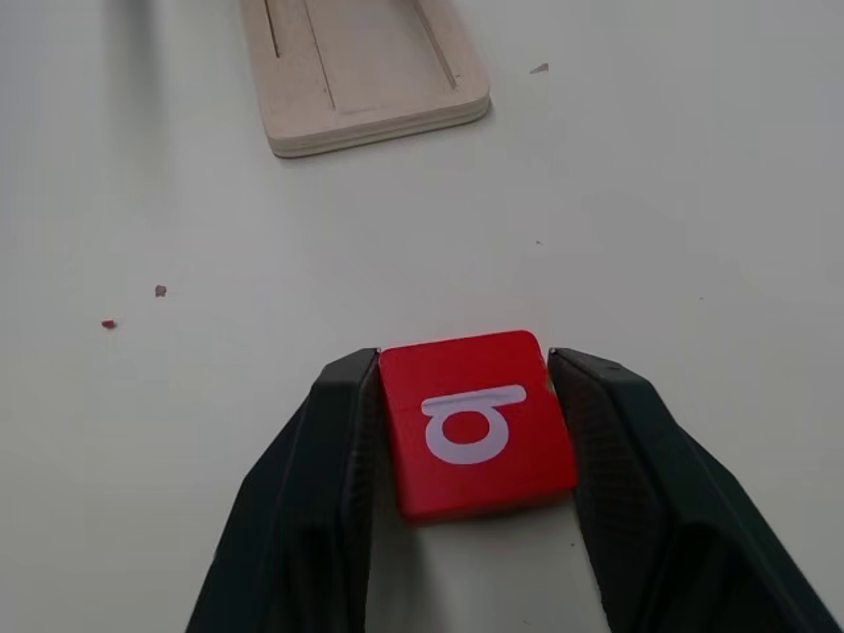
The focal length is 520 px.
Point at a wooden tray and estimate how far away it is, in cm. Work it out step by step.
Location: (363, 73)
Edge pixels: (253, 82), (470, 42)
Size in the image = sqrt((470 - 253)^2 + (82 - 42)^2) = 221 px
Actual size ≈ 6.3 cm
Depth = focal length * actual size / size in the image = 520 * 6.3 / 221 = 14.8 cm
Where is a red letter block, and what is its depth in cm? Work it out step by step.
Location: (475, 422)
Edge pixels: (465, 338), (491, 509)
Size in the image = sqrt((491 - 465)^2 + (509 - 338)^2) = 173 px
Actual size ≈ 3.0 cm
Depth = focal length * actual size / size in the image = 520 * 3.0 / 173 = 9.0 cm
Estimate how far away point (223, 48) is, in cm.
15.6
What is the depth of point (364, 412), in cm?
7.5
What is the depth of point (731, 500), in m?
0.062
